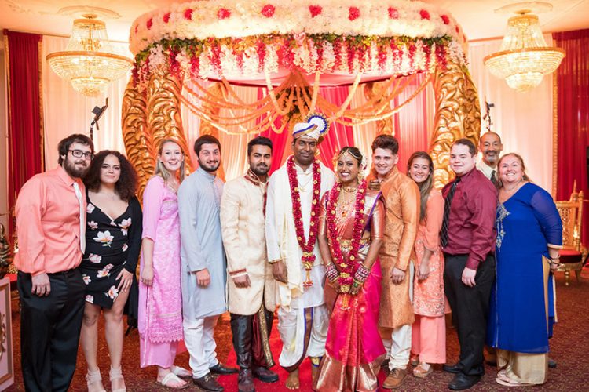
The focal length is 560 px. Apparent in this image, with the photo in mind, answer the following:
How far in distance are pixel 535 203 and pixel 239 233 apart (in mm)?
1870

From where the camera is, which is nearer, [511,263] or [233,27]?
[511,263]

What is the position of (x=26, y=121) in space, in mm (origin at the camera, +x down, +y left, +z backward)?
(-1104, 3989, -8289)

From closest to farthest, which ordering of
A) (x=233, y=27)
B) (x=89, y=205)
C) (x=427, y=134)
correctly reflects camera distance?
1. (x=89, y=205)
2. (x=233, y=27)
3. (x=427, y=134)

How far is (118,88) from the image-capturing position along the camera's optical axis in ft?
30.3

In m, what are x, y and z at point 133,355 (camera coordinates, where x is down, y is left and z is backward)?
(1.23, 1.23, -4.27)

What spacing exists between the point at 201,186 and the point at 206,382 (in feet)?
4.10

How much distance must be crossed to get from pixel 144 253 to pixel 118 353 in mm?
635

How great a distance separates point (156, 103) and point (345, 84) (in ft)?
9.73

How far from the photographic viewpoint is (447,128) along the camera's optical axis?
227 inches

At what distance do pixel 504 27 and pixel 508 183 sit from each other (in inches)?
215

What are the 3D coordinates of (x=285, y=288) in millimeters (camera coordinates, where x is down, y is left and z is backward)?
(579, 56, -3469)

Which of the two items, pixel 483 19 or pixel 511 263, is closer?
pixel 511 263

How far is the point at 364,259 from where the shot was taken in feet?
11.2

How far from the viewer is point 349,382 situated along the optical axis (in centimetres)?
338

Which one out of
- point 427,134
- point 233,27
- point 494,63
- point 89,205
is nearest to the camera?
point 89,205

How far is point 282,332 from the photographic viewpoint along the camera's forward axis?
356cm

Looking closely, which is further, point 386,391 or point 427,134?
point 427,134

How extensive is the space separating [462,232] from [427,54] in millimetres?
2770

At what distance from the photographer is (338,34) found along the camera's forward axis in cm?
543

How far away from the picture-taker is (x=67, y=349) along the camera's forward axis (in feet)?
10.6

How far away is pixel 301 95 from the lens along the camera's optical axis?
6852mm

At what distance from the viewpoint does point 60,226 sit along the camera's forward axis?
3121mm
